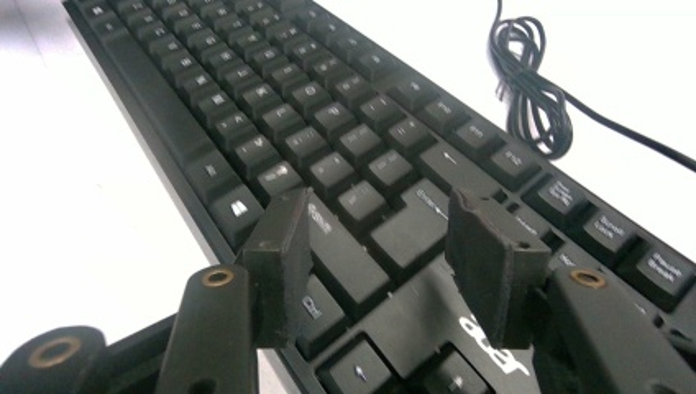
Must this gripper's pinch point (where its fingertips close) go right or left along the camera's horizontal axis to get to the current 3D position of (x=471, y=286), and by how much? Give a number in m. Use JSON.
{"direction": "right", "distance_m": 0.021}

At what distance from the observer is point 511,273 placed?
69mm

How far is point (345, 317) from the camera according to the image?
0.113 metres

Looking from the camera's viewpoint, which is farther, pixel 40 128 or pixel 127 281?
pixel 40 128

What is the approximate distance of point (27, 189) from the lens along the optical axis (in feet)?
0.542

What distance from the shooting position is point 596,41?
23.2 centimetres

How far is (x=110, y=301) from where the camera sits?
0.135 m

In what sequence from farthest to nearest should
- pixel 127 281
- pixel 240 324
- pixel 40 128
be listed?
1. pixel 40 128
2. pixel 127 281
3. pixel 240 324

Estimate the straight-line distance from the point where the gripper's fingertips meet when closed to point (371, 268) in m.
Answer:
0.020

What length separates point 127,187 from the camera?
0.165 metres

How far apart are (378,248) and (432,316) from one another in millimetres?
28

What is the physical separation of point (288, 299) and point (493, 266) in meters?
0.043

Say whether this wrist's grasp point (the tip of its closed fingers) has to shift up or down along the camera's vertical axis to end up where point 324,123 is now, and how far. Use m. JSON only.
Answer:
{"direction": "up", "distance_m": 0.038}

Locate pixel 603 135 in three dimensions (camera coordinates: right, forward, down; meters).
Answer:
(0.133, 0.184, -0.032)

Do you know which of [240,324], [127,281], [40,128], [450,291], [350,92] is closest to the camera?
[240,324]

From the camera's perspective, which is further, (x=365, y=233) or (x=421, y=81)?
(x=421, y=81)

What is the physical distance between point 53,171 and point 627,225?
0.813ft

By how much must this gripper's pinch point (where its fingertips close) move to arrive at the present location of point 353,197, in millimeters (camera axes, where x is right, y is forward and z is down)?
(-6, 23, -6)

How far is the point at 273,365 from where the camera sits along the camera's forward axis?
117 millimetres

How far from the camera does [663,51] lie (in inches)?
8.89

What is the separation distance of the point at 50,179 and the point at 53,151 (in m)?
0.019

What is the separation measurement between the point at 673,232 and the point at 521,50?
0.131 metres

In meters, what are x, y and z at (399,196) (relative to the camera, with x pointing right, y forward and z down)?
(0.020, 0.137, 0.000)

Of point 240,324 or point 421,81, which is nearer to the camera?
point 240,324

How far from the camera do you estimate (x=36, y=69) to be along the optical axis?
0.218 metres

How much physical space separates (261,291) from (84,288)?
109mm

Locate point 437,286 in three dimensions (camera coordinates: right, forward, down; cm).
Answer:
(3.0, 12.0, 3.0)
